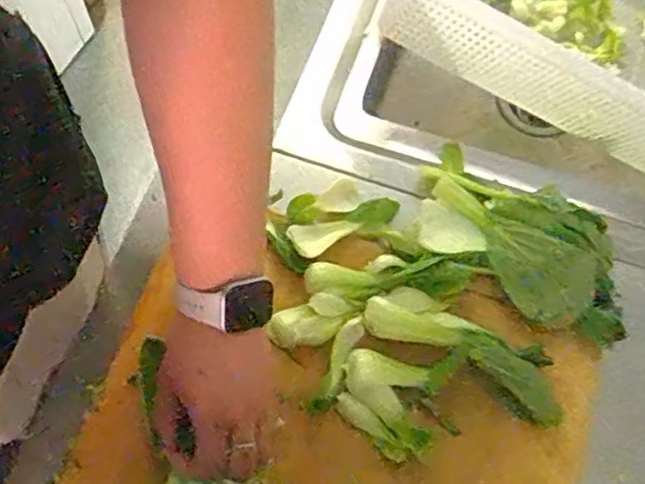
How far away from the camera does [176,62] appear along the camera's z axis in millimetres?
459

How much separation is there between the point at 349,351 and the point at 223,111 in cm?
22.6

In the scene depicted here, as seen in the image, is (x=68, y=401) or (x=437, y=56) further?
(x=437, y=56)

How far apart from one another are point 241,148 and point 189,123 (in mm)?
41

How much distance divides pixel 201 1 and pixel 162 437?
1.073ft

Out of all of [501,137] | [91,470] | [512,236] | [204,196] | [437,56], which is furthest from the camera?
[501,137]

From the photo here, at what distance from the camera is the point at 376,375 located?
566 mm

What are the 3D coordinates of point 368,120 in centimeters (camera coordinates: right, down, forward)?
(4.9, -13.0, 74.0)

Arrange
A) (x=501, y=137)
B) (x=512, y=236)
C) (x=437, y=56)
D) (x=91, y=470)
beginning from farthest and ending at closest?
1. (x=501, y=137)
2. (x=437, y=56)
3. (x=512, y=236)
4. (x=91, y=470)

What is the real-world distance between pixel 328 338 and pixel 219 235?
144mm

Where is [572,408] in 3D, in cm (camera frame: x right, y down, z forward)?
(20.1, 13.5, 56.9)

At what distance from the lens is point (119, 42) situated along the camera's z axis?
45.4cm

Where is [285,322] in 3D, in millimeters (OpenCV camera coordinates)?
(-32, 68, 578)

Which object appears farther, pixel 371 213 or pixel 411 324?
pixel 371 213

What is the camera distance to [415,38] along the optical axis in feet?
2.40

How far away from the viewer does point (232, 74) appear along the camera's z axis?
1.497ft

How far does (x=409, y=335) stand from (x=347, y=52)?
0.34 meters

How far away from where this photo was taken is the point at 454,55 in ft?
2.33

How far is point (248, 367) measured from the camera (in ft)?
1.82

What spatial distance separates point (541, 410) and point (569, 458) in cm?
4.4

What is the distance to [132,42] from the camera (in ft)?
1.51

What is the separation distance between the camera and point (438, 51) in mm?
722

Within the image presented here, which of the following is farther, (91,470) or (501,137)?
(501,137)
